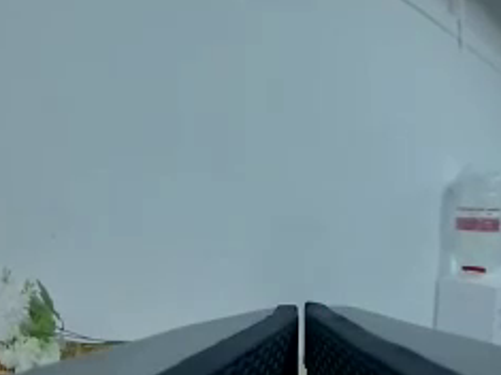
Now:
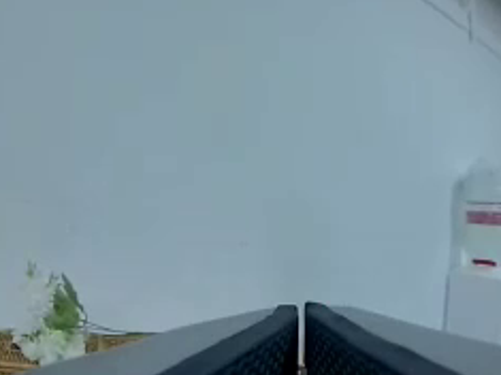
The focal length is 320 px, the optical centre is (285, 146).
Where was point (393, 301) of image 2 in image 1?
[381, 308]
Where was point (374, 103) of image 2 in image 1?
[361, 109]
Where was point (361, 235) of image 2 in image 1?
[348, 242]
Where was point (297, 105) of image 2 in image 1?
[283, 111]
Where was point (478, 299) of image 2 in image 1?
[468, 306]
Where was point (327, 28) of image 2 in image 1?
[314, 34]
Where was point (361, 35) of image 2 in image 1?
[349, 40]
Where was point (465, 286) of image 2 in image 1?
[455, 293]
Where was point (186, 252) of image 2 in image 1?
[169, 259]
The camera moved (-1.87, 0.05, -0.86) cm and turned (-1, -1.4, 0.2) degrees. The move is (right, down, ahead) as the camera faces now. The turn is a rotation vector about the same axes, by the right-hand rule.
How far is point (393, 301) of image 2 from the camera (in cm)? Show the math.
In image 1: (381, 308)
Lens distortion: too large to triangulate
Estimated depth ≈ 109.3 cm
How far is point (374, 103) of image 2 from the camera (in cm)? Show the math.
In image 1: (361, 109)
Lens distortion: small
Corrected for the turn = (361, 109) rotated by (1, 1.4, -0.2) degrees = (369, 103)
Disparity in x = 369 − 374 = -5 px, too small to triangulate
Estimated depth ≈ 115.7 cm
